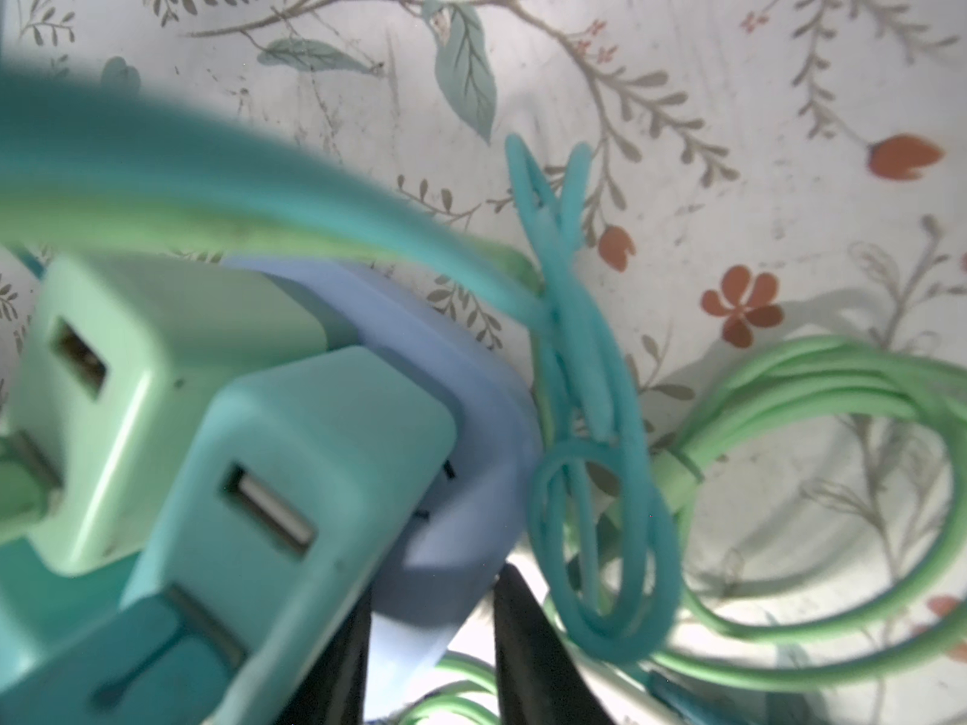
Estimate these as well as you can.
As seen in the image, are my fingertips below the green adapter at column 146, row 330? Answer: yes
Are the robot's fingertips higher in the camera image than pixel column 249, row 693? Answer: yes
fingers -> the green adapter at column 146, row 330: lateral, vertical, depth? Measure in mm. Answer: left by 35 mm / up by 67 mm / back by 14 mm
